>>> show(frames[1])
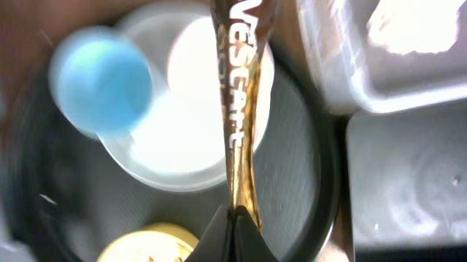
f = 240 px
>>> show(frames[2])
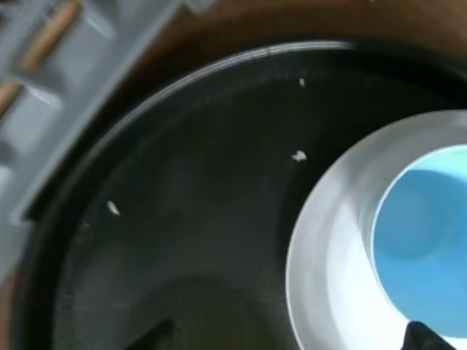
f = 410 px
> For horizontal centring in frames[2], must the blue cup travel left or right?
Left.
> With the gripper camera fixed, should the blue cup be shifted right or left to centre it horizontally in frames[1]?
Right.
